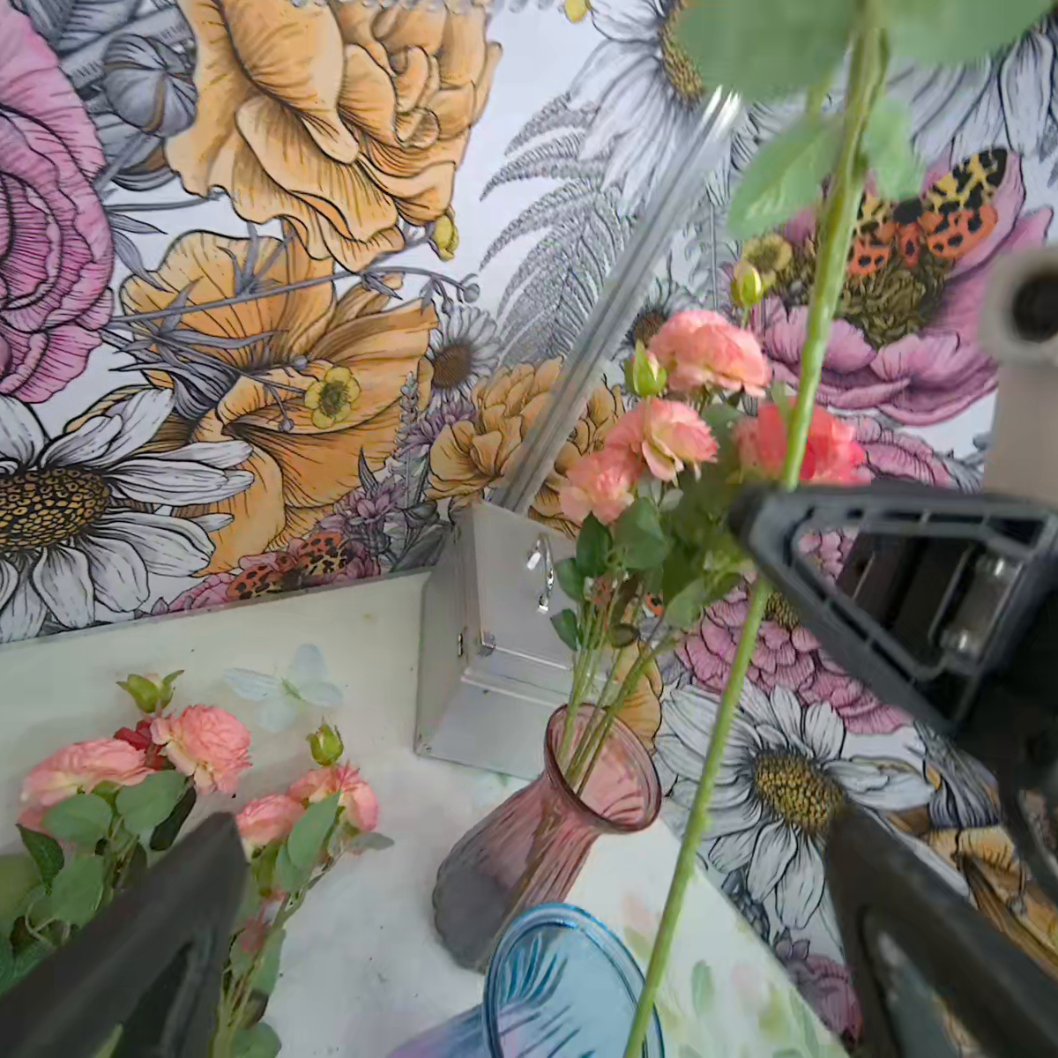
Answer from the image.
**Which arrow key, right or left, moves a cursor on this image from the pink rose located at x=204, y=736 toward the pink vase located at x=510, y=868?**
right

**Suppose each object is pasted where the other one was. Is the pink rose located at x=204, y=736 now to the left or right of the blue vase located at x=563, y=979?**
right

